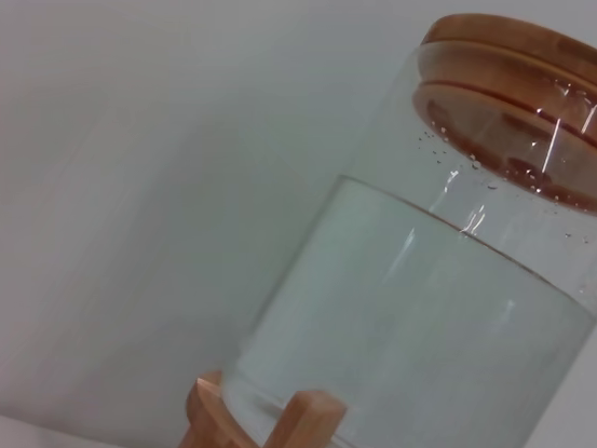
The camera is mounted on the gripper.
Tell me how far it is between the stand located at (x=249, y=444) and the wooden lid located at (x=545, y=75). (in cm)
about 20.0 centimetres
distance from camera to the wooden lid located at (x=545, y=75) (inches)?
about 10.9 inches
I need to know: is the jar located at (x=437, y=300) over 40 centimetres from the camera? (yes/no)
no
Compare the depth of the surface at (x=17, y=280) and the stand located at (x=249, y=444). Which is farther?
the surface at (x=17, y=280)
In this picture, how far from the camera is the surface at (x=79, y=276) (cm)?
about 43.1 centimetres
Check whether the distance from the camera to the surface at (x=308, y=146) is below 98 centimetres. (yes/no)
yes
